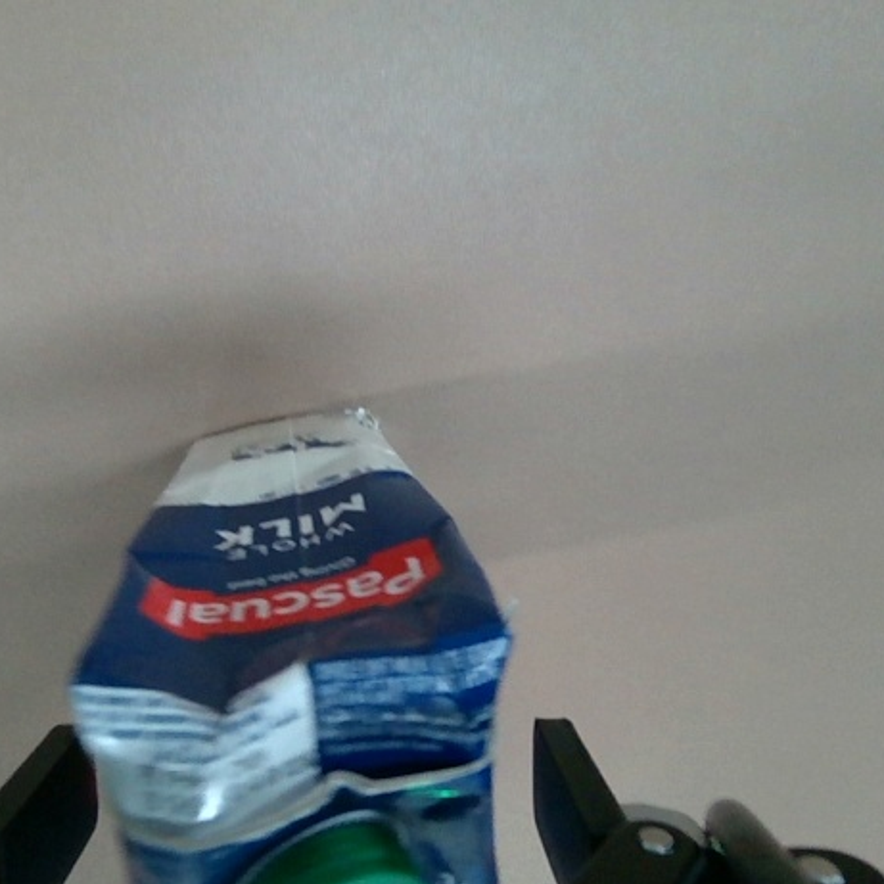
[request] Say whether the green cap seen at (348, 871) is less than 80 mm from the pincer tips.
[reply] yes
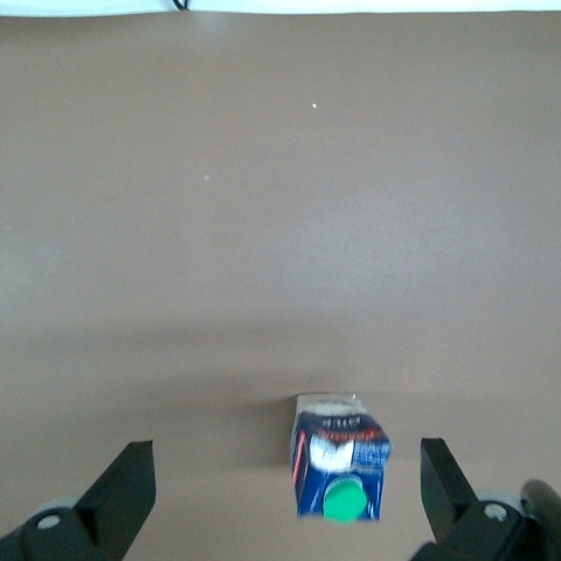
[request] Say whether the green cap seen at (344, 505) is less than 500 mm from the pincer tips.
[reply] yes
